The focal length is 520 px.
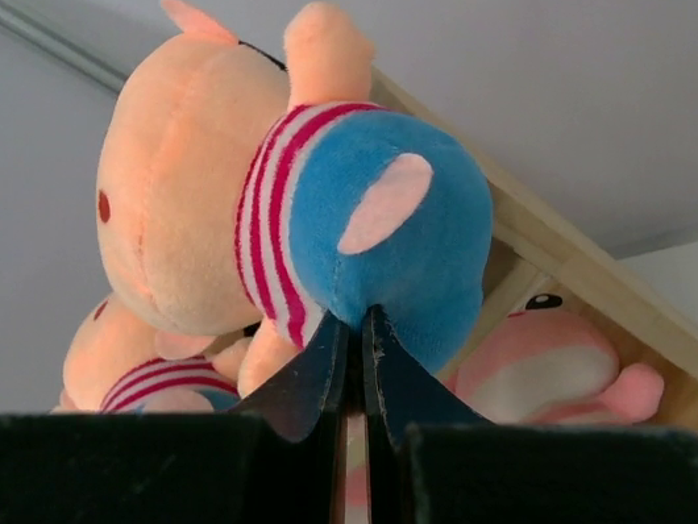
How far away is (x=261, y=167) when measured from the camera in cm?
14.2

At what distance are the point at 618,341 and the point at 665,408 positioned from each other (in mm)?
49

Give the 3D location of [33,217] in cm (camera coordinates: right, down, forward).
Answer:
(-35.4, -5.0, 58.9)

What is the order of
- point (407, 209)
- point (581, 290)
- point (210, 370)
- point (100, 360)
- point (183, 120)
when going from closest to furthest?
1. point (407, 209)
2. point (183, 120)
3. point (581, 290)
4. point (210, 370)
5. point (100, 360)

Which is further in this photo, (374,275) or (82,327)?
(82,327)

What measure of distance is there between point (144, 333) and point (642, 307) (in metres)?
0.234

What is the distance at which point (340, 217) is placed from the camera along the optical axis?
0.120 m

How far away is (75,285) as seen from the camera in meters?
0.605

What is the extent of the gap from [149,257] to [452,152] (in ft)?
0.351

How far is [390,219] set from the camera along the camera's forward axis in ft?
0.391

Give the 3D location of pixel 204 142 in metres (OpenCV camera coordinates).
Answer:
(-0.047, -0.039, 0.170)

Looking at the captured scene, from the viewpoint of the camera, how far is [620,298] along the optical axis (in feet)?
0.657

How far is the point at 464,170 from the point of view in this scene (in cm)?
13.2

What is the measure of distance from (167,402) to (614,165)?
1.710 feet

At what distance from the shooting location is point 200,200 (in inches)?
6.78

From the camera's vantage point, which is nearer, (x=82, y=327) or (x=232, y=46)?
(x=232, y=46)

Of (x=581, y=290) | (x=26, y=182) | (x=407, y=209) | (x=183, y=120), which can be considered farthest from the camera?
(x=26, y=182)

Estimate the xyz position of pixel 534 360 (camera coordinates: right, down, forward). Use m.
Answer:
(0.119, 0.063, 0.329)

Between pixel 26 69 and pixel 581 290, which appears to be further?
pixel 26 69

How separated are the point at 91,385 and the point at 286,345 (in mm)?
168

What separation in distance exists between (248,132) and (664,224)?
0.607 meters

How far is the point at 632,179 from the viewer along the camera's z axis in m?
0.562

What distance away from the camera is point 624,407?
0.303m
